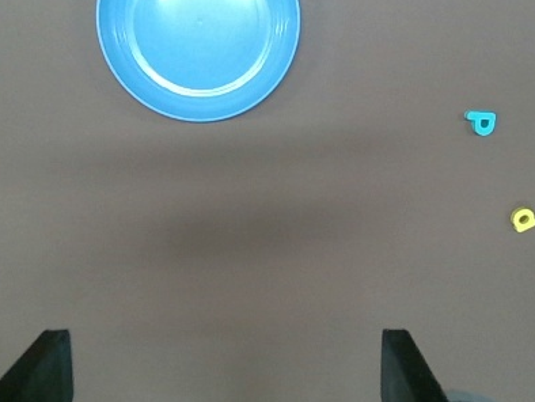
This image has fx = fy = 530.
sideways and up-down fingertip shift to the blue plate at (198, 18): Left: 5.3 cm and up: 15.4 cm.
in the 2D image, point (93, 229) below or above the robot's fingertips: Above.
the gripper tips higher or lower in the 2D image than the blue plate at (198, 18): Lower.
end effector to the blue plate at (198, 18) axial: 38.1 cm.
